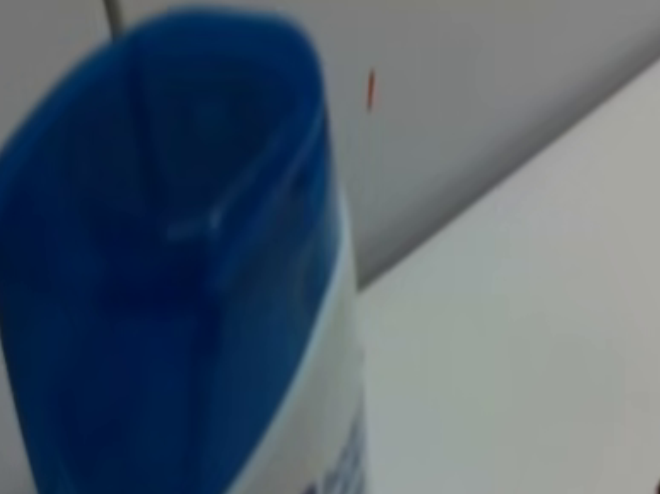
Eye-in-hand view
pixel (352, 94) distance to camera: 312 mm.
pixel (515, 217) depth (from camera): 353 mm.
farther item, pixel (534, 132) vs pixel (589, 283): Pixel (534, 132).
